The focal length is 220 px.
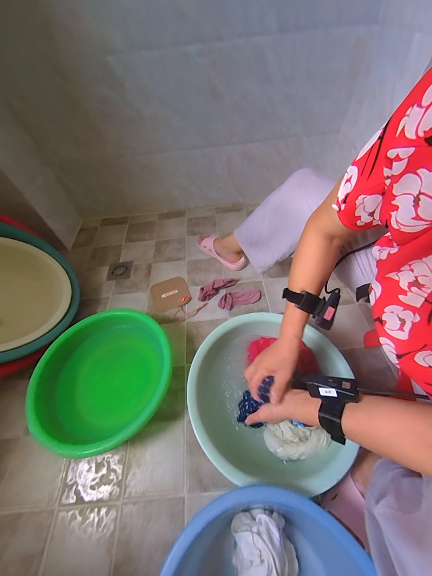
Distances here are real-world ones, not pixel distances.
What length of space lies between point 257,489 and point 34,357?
661 mm

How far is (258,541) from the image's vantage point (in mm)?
417

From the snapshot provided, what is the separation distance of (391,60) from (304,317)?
0.83m

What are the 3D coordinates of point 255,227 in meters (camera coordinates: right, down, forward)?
(0.125, -0.189, 0.694)

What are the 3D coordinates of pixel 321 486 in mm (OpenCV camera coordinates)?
(196, 371, 413)

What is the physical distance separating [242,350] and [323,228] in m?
0.42

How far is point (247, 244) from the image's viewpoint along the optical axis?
0.76 metres

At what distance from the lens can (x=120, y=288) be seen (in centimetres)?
89.8

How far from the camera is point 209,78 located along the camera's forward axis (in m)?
0.77

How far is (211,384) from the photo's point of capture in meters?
0.60

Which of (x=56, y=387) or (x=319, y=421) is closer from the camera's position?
(x=319, y=421)

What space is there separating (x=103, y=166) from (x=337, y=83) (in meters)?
0.97

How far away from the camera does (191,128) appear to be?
874mm

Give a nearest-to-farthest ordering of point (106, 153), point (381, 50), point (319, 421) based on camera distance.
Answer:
point (319, 421) < point (381, 50) < point (106, 153)

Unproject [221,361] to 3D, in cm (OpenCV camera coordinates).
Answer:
(1.5, 21.0, 63.3)

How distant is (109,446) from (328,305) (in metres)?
0.55

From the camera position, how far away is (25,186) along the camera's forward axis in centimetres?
88.2

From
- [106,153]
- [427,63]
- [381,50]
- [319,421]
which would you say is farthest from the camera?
[106,153]

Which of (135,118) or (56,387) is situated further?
(135,118)

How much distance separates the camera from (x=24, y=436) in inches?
24.10

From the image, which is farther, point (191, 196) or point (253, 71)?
point (191, 196)

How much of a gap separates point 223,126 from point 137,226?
1.935ft

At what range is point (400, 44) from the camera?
60.8 cm
